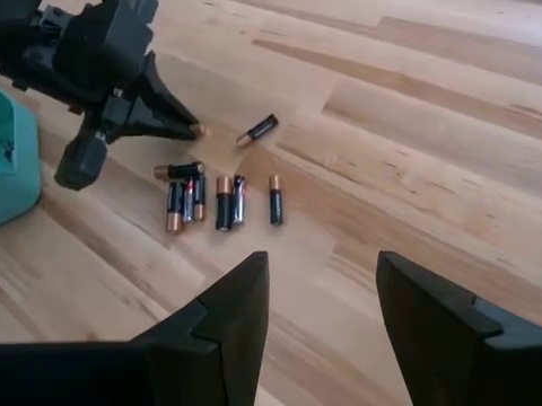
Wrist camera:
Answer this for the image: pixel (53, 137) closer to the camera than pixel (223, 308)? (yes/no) No
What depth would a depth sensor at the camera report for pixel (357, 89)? 32.9 centimeters
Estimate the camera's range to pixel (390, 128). 30.8 centimeters
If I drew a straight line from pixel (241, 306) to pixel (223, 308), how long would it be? 0.3 centimeters
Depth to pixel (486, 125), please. 28.0 centimeters
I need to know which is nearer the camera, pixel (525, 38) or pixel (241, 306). Pixel (241, 306)
